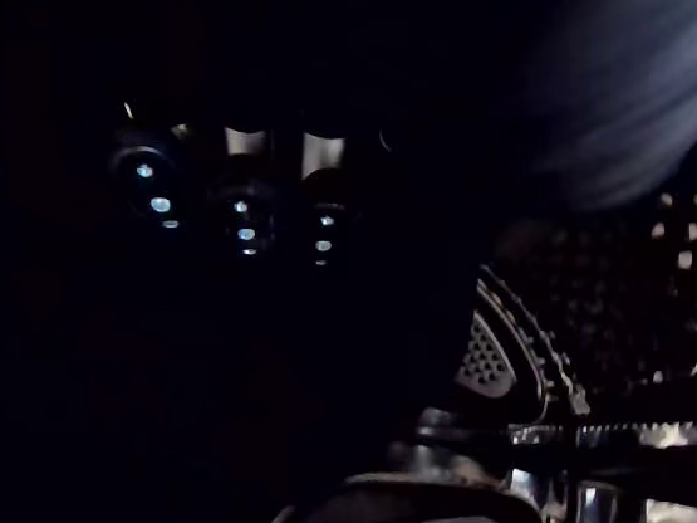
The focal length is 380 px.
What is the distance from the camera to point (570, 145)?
0.073 meters

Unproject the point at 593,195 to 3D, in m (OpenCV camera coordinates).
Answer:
(0.050, -0.013, 0.079)

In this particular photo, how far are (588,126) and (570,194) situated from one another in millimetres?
13

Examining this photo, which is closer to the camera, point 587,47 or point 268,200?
point 268,200

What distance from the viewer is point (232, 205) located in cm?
7.9

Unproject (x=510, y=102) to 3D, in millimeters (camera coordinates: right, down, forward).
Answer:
(27, -26, 65)

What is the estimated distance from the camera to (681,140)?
0.078 metres

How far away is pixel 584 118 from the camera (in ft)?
0.389

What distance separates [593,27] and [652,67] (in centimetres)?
2.7

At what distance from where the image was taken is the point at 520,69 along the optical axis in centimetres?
6.1

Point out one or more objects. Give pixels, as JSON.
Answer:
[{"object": "perforated steel wall", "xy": [681, 286]}]

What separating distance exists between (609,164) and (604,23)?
0.058 m

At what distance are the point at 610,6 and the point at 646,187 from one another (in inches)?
2.14

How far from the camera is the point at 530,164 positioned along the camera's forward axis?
0.074 meters

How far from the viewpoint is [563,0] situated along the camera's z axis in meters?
0.100

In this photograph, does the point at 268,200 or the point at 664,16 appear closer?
the point at 268,200

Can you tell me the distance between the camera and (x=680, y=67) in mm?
118
